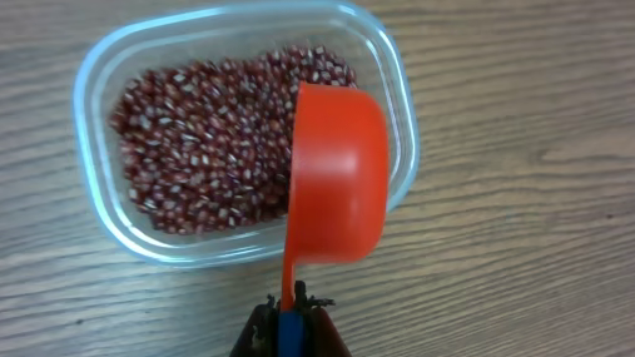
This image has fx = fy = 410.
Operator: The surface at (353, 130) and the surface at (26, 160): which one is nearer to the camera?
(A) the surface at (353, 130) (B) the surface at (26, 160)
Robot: (A) the surface at (353, 130)
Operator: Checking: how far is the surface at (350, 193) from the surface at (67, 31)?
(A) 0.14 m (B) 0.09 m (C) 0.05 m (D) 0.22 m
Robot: (D) 0.22 m
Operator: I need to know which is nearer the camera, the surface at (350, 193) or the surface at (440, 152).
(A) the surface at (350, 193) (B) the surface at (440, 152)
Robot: (A) the surface at (350, 193)
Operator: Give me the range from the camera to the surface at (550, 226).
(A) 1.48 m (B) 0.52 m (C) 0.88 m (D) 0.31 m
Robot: (D) 0.31 m
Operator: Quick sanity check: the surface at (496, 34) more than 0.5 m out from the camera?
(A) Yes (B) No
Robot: (B) No
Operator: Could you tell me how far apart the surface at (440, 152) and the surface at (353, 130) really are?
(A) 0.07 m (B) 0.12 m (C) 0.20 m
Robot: (C) 0.20 m
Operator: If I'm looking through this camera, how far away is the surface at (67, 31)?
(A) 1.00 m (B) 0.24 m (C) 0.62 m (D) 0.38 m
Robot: (B) 0.24 m
